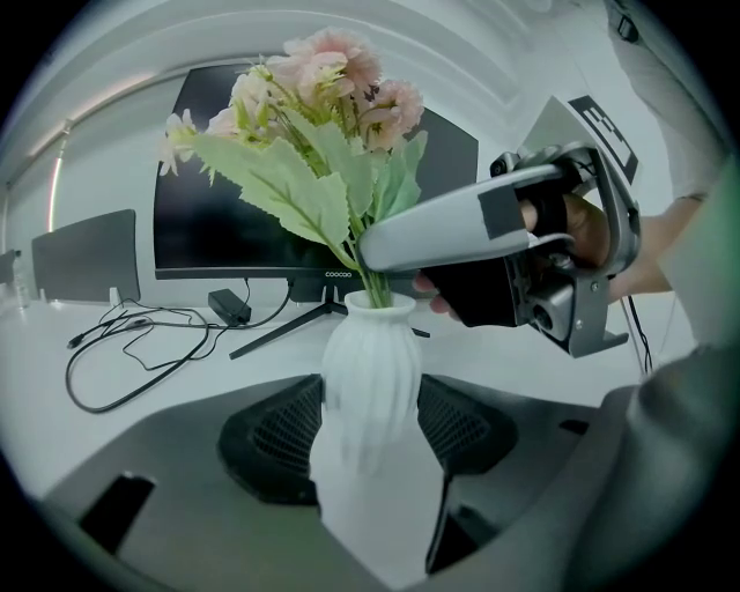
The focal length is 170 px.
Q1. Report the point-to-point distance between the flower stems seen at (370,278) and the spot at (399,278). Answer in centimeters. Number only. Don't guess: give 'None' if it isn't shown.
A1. 24.6

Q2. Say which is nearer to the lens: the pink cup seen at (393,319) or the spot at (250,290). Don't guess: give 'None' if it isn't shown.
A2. None

